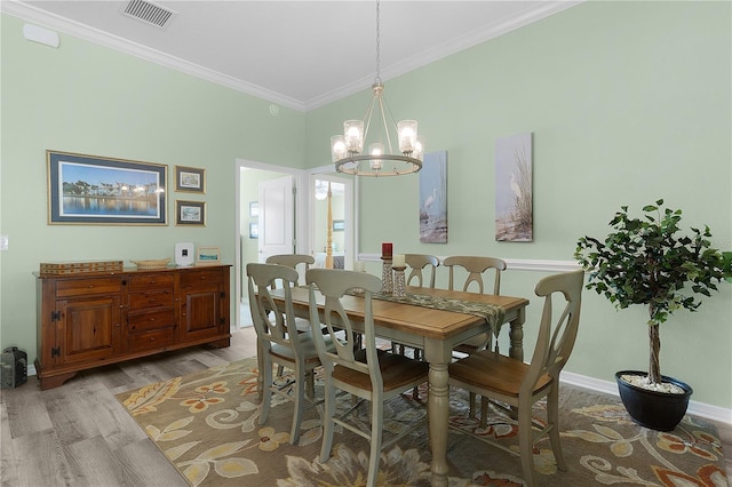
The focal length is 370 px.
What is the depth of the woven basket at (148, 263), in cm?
353.9
